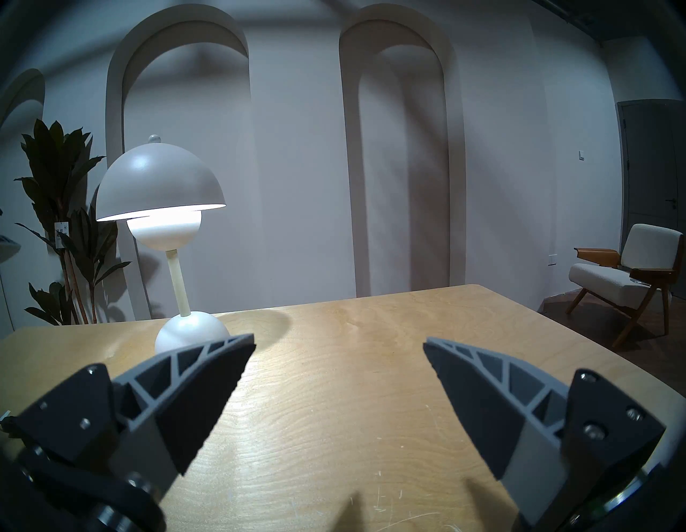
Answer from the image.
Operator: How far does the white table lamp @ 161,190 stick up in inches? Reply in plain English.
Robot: It's 11.4 inches tall.
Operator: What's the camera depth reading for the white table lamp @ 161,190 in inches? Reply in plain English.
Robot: Somewhere near 10.9 inches.
